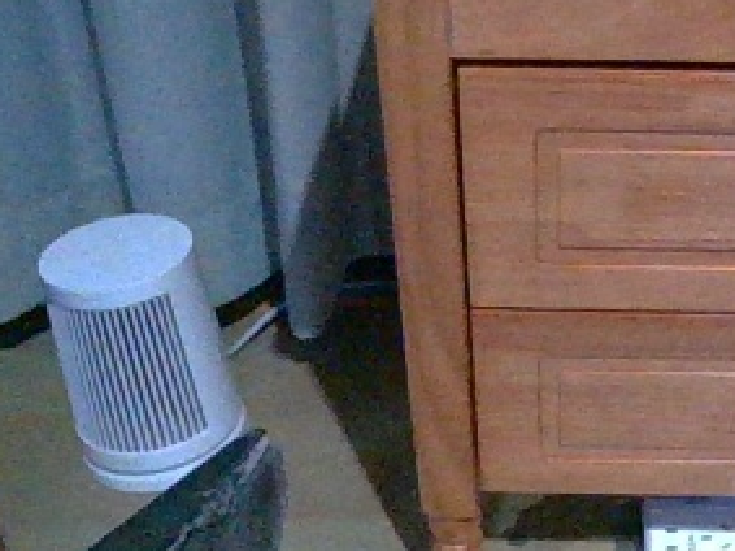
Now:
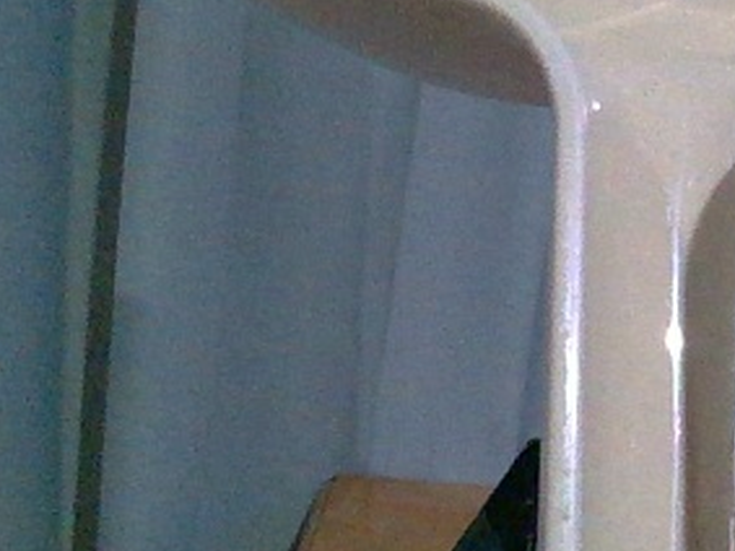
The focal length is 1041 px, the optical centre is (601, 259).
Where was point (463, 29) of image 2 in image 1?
moved
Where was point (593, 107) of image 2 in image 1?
out of view
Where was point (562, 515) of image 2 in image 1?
moved
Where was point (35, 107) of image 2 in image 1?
out of view
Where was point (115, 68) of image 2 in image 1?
out of view
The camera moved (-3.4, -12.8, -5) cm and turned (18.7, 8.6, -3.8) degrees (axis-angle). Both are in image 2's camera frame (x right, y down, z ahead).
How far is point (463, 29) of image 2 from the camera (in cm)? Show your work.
In image 1: it moved, so can't triangulate
Depth by eye ≈ 10.5 cm
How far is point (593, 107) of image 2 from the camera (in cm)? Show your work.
In image 1: out of view, so can't triangulate
Depth by eye ≈ 9.4 cm
